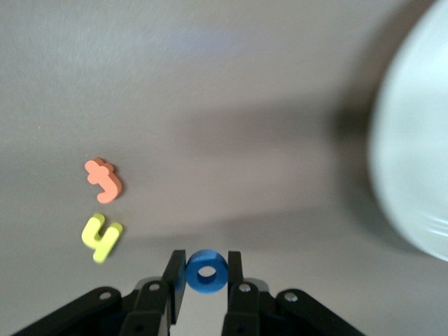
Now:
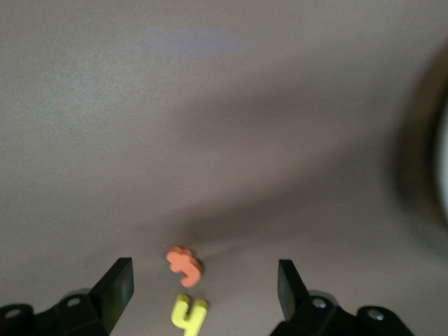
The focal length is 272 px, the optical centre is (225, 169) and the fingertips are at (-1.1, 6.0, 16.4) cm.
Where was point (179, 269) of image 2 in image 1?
[96, 182]
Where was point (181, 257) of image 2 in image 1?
[100, 168]
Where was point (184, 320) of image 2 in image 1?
[95, 239]
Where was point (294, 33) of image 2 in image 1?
out of view
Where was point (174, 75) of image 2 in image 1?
out of view
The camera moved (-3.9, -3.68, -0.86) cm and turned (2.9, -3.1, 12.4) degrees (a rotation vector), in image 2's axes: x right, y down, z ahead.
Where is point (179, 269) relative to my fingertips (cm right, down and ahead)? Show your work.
Same point in image 1: (96, 182)
Lens distortion: small
With the camera's turn undone = (96, 182) rotated by (-2.9, 3.1, -12.4) degrees = (120, 221)
Parallax in x = 120 - 179 = -59 px
Pixels from centre = 120 - 225 = -105 px
Depth = (focal length * move right - pixels from centre * move ahead) / parallax = (272 * (-3.9) - (-105) * (-0.86)) / (-59) = (-1060.8 - 90.3) / (-59) = -1151.1 / (-59) = 19.5 cm
Right of the camera = (x - centre x) * depth / focal length = (179 - 225) * 19.5 / 272 = -3.3 cm
Down from the camera = (y - centre y) * depth / focal length = (269 - 169) * 19.5 / 272 = 7.2 cm
From the fingertips = (right, down, depth) - fingertips = (-3.3, 7.2, 19.5) - (-1.1, 6.0, 16.4) = (-2.2, 1.2, 3.1) cm
Between the fingers? no
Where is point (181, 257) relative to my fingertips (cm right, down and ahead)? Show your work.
Same point in image 1: (100, 168)
Lens distortion: small
With the camera's turn undone = (100, 168) rotated by (-2.9, 3.1, -12.4) degrees = (121, 206)
Parallax in x = 121 - 181 = -60 px
Pixels from centre = 121 - 225 = -104 px
Depth = (focal length * move right - pixels from centre * move ahead) / parallax = (272 * (-3.9) - (-104) * (-0.86)) / (-60) = (-1060.8 - 89.44) / (-60) = -1150.24 / (-60) = 19.2 cm
Right of the camera = (x - centre x) * depth / focal length = (181 - 225) * 19.2 / 272 = -3.1 cm
Down from the camera = (y - centre y) * depth / focal length = (257 - 169) * 19.2 / 272 = 6.2 cm
From the fingertips = (right, down, depth) - fingertips = (-3.1, 6.2, 19.2) - (-1.1, 6.0, 16.4) = (-2.0, 0.2, 2.8) cm
Between the fingers? no
